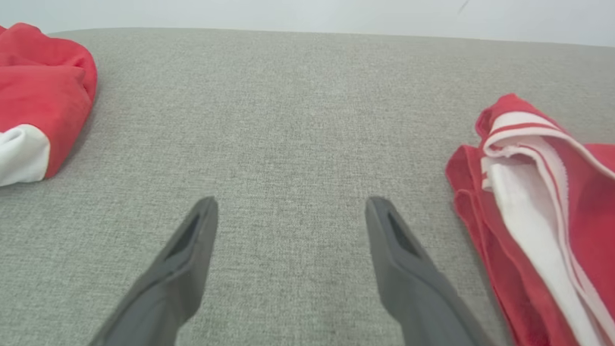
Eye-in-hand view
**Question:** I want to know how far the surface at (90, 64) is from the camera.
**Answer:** about 27.2 centimeters

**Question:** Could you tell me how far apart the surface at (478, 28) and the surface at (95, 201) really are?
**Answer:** about 58.1 centimeters

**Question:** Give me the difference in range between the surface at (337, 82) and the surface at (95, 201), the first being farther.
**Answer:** about 10.3 centimeters

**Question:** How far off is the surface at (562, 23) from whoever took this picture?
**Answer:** about 57.2 centimeters

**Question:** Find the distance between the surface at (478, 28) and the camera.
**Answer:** about 57.3 centimeters

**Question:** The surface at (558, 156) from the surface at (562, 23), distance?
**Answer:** about 53.6 centimeters

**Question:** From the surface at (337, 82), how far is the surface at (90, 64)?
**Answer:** about 18.8 centimeters

